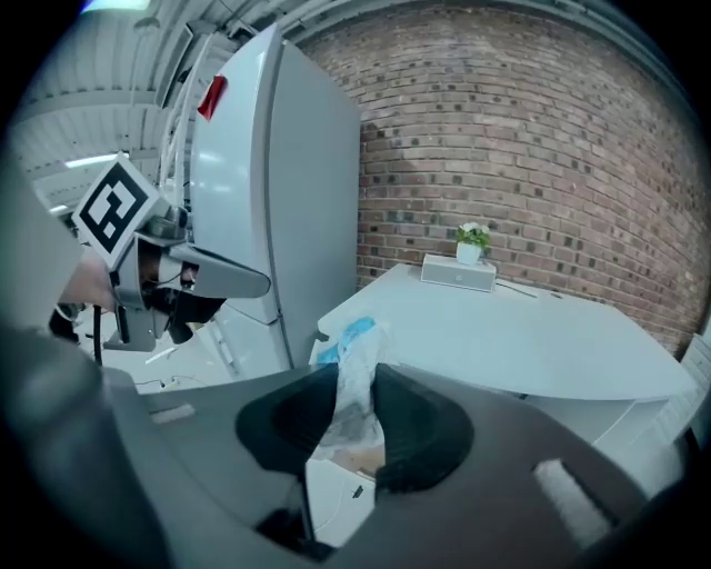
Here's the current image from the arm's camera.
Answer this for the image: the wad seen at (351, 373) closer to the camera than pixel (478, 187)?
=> Yes
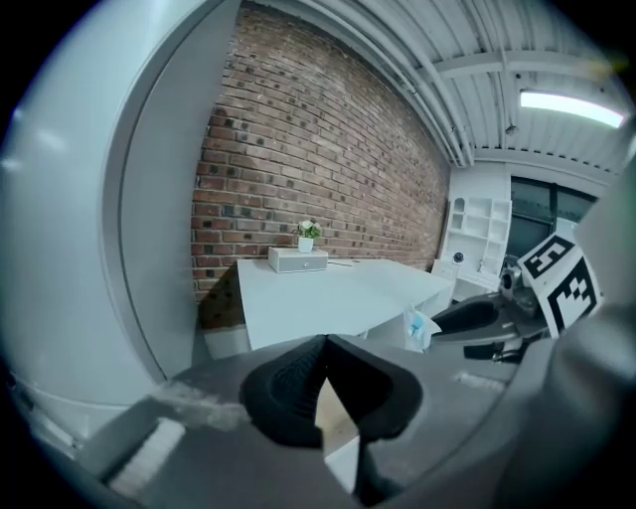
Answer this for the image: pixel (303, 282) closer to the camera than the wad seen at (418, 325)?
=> No
